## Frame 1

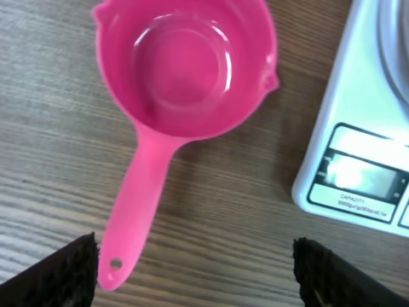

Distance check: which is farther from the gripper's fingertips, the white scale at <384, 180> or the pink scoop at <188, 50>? the white scale
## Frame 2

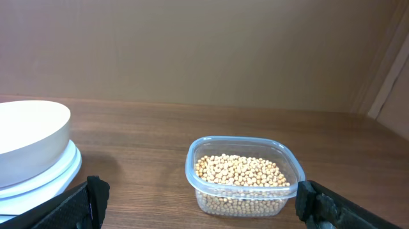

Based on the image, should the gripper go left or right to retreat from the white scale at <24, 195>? right
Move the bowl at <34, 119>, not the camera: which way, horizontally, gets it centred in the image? right
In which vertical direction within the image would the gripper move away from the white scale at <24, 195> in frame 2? up
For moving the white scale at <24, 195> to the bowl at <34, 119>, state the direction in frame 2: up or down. up
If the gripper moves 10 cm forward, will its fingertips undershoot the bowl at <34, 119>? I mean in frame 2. yep
